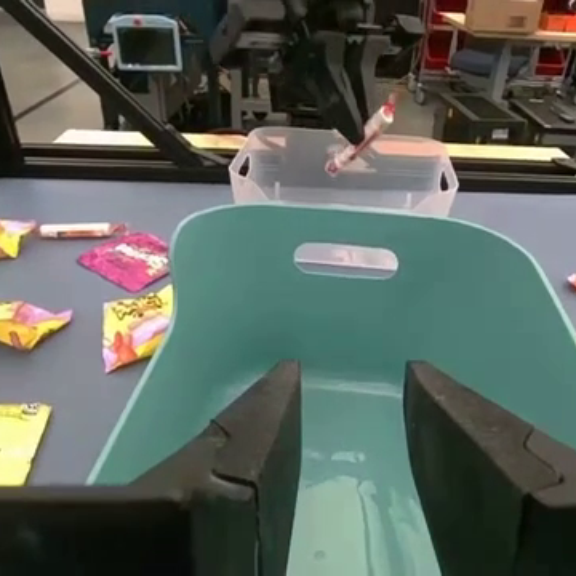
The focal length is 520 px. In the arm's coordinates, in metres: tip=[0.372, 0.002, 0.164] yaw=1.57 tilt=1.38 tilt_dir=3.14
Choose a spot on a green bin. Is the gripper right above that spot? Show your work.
Green bin: at (463, 312)
Spot straight below the gripper: below the image
Offset right in the image: about 0.077 m
Offset up in the image: about 0.161 m
Image right, in the arm's axes = (cos(yaw), sin(yaw)) = (cos(1.57), sin(1.57)) = (0.001, 1.000)
Image up, in the arm's axes = (-sin(yaw), cos(yaw)) = (-1.000, 0.001)
Move = offset right * image right + offset up * image up = 0.077 * (0.001, 1.000) + 0.161 * (-1.000, 0.001) = (-0.161, 0.077) m
New position = tip + move = (0.372, 0.002) + (-0.161, 0.077) = (0.211, 0.079) m
Distance to move = sqrt((-0.161)^2 + 0.077^2) = 0.178 m
Lined up (within 0.02 m)? 0.178 >= 0.02, so no
